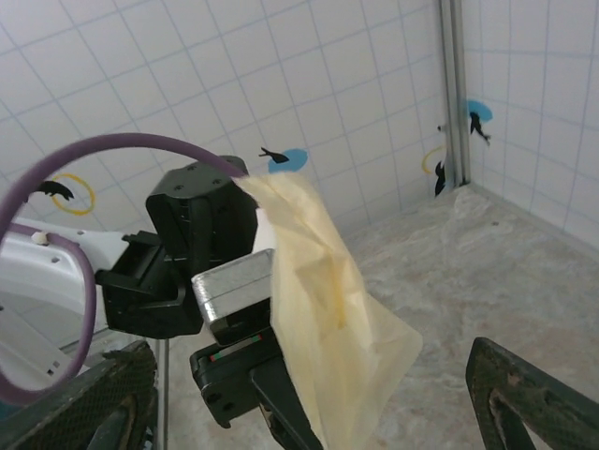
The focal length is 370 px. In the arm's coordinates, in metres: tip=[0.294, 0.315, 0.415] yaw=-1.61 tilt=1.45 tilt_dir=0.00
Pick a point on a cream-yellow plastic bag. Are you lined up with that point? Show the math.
Cream-yellow plastic bag: at (350, 351)
Spot straight below the gripper: below the picture
Gap right in the picture ≈ 0.008 m
Gap up in the picture ≈ 0.017 m
Picture right, in the arm's axes = (cos(yaw), sin(yaw)) = (cos(-1.61), sin(-1.61)) = (-0.039, -0.999)
Picture up, in the arm's axes = (-sin(yaw), cos(yaw)) = (0.999, -0.039)
Move = gap right × picture right + gap up × picture up = 0.008 × (-0.039, -0.999) + 0.017 × (0.999, -0.039) = (0.017, -0.009) m
Target = tip + move = (0.294, 0.315) + (0.017, -0.009) = (0.311, 0.306) m
Length of the move = √(0.017² + (-0.009)²) = 0.019 m
Lined up (within 0.02 m)? 0.019 < 0.02, so yes
